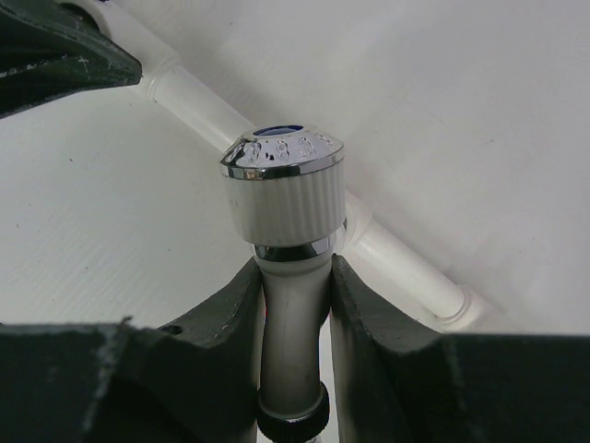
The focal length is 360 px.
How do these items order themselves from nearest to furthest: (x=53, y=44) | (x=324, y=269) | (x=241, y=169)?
(x=241, y=169) → (x=324, y=269) → (x=53, y=44)

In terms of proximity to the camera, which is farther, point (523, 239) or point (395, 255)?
point (523, 239)

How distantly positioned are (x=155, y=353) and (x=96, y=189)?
0.214 meters

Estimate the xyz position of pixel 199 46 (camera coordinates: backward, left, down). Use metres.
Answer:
(-0.230, 0.064, -0.114)

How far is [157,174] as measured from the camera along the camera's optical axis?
227 millimetres

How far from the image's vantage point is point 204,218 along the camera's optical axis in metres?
0.232

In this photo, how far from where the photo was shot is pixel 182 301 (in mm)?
231

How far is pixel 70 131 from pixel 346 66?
18.2 centimetres

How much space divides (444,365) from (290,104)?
0.748 feet

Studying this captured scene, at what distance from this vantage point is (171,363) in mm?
44

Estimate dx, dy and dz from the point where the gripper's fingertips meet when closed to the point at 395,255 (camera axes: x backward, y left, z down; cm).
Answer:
(-8.9, -6.5, 0.4)

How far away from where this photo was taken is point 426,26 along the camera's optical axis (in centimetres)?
25.9

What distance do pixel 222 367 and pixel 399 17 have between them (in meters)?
0.274

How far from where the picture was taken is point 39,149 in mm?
214

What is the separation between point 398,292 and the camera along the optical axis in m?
0.254

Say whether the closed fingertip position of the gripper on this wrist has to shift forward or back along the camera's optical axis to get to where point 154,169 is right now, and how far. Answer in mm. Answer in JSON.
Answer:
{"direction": "forward", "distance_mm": 77}

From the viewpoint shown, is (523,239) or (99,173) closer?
(99,173)

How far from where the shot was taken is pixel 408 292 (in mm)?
245

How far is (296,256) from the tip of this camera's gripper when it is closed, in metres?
0.043

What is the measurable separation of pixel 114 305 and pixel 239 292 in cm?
15.9

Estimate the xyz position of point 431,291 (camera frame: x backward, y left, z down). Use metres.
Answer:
(-0.241, -0.089, 0.045)

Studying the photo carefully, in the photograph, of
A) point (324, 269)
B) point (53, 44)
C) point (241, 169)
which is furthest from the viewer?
point (53, 44)

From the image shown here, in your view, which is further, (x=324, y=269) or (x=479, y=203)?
(x=479, y=203)

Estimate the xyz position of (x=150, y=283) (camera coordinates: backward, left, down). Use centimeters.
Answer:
(-22.7, 9.4, 3.8)

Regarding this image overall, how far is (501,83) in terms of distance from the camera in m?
0.272

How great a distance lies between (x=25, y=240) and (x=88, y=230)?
3.5 centimetres

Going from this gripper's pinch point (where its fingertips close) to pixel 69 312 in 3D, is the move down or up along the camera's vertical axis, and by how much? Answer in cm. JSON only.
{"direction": "down", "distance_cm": 3.7}
